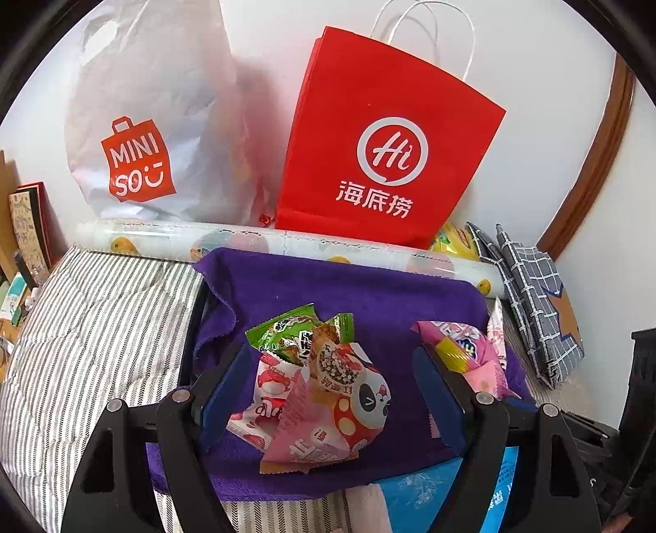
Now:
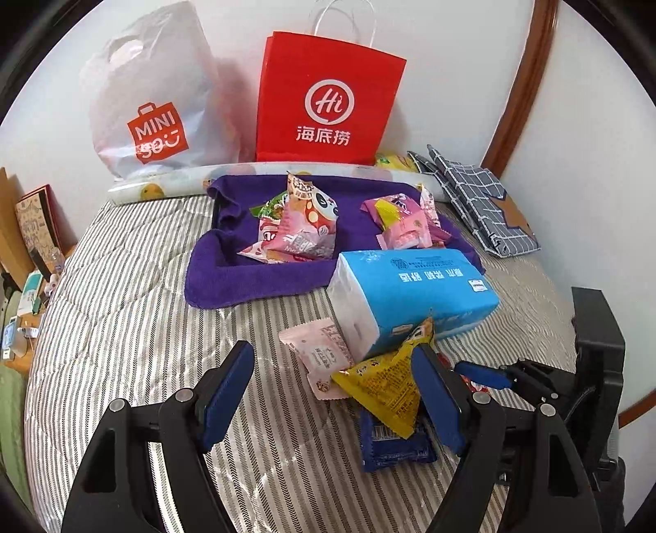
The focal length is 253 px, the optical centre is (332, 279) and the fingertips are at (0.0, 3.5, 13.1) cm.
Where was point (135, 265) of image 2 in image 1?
[88, 374]
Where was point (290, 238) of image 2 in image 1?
[302, 451]
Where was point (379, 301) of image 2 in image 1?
out of view
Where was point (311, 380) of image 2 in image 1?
out of view
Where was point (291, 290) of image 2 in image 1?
[296, 497]
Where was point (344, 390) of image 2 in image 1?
out of view
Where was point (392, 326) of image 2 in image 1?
out of view
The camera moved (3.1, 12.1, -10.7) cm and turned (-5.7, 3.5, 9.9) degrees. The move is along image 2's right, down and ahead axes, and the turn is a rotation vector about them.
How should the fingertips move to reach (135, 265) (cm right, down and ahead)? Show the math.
Same point in image 1: (88, 374)
Lens distortion: too large to triangulate
Depth by eye ~ 22.9 cm
Right of the camera ~ -23.1 cm
Down from the camera ~ -1.6 cm
From the fingertips = (right, down, depth) - fingertips = (-23.1, -1.6, 22.9) - (0.0, 3.5, 13.1) = (-23.1, -5.1, 9.8) cm
Is that point where the fingertips would close? no
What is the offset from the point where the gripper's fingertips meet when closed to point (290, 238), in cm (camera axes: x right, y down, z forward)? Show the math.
Same point in image 1: (302, 451)
Lens distortion: too large to triangulate
Depth by eye ~ 22.9 cm
Right of the camera = (x - centre x) * depth / focal length = (290 - 332) * 22.9 / 253 = -3.8 cm
Down from the camera = (y - centre y) * depth / focal length = (238 - 279) * 22.9 / 253 = -3.7 cm
From the fingertips = (right, down, depth) - fingertips = (-3.8, -3.7, 22.9) - (0.0, 3.5, 13.1) = (-3.8, -7.2, 9.8) cm
Is that point where the fingertips would close? no
